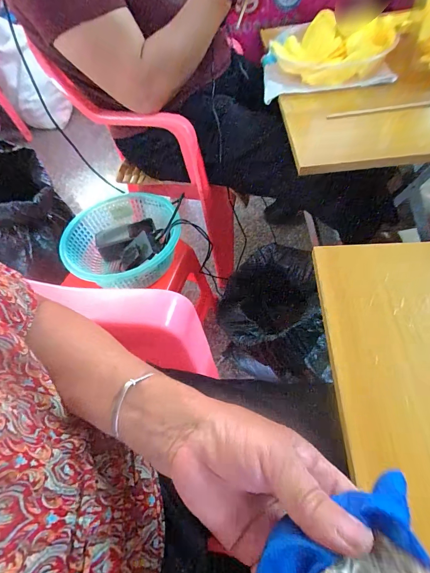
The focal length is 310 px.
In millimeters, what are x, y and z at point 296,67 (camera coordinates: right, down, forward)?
(153, -415, 586)

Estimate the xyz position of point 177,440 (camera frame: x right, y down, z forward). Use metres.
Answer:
(-0.025, 0.102, 0.206)

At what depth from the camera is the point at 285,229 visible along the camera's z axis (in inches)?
42.40

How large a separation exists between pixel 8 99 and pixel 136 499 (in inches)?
84.11

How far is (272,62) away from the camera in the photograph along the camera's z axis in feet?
2.111

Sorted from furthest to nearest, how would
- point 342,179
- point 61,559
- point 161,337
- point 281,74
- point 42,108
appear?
1. point 42,108
2. point 342,179
3. point 281,74
4. point 161,337
5. point 61,559

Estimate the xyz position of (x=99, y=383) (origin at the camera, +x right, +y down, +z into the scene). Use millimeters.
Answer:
(-90, 75, 240)

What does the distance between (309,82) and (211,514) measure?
0.666 metres

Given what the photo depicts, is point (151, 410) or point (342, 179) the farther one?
point (342, 179)

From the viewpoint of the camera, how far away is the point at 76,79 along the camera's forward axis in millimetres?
617

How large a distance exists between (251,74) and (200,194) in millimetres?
285

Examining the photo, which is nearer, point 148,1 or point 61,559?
point 61,559

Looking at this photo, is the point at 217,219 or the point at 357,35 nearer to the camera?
the point at 357,35

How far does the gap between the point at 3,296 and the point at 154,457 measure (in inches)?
6.37

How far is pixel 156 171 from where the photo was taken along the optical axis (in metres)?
0.779

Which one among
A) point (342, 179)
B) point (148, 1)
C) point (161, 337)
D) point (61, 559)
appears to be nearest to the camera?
point (61, 559)

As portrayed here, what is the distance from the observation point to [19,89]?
163.7 cm

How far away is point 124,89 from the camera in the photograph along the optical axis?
572 millimetres

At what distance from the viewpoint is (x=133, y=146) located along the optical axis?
2.380 ft

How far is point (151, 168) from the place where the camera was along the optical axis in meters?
0.778

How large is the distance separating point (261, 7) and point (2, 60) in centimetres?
140.9

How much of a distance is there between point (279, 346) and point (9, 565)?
1.593ft

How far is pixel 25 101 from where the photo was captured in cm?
167.9
